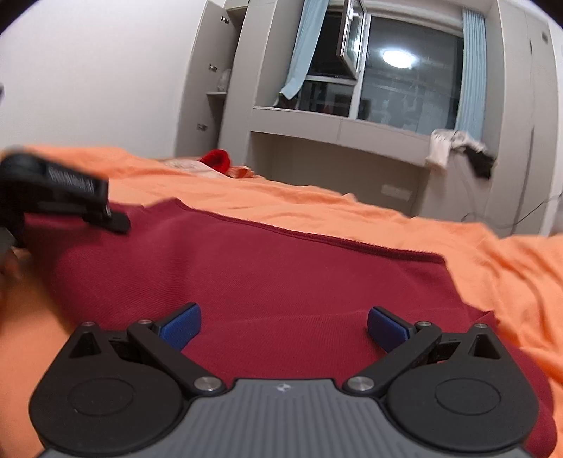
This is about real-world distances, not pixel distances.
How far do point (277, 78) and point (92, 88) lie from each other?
59.25 inches

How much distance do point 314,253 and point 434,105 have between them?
261.3 cm

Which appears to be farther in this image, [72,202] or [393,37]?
[393,37]

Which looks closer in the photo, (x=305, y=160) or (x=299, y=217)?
(x=299, y=217)

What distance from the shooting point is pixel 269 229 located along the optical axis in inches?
13.12

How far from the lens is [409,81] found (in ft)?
6.540

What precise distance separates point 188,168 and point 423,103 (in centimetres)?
229.1

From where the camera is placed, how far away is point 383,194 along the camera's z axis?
2109 millimetres

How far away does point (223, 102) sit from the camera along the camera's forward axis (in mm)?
2161

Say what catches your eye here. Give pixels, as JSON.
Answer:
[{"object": "dark window", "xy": [397, 73]}]

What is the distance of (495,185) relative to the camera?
130.4 cm

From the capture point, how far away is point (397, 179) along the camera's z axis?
79.95 inches

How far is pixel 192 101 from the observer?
6.098 feet

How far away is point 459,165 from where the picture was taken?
137.6 centimetres

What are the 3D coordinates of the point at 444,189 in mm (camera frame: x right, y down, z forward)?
(1034, -381, 1461)

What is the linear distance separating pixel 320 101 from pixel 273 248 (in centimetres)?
251.2

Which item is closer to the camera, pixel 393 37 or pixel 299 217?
pixel 299 217

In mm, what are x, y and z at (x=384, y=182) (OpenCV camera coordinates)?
(832, -558, 2082)
